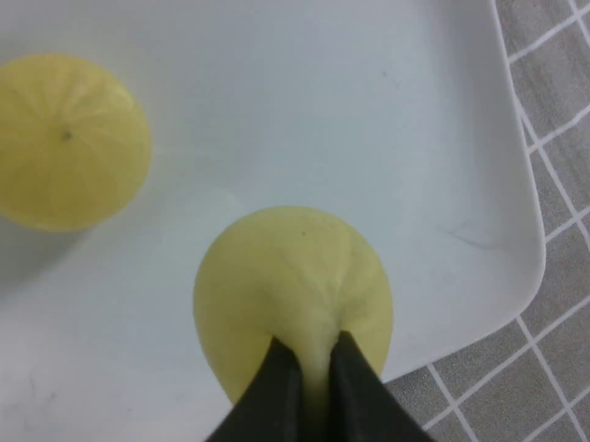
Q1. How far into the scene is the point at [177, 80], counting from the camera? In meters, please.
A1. 0.203 meters.

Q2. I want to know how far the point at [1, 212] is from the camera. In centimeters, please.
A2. 16.0 centimeters.

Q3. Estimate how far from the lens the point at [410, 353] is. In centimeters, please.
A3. 22.9 centimeters.

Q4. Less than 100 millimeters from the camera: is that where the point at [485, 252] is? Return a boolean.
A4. False

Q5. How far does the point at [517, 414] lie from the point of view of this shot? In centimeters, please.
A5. 26.1 centimeters.

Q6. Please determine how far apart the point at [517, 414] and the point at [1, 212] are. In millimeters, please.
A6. 234 millimeters.

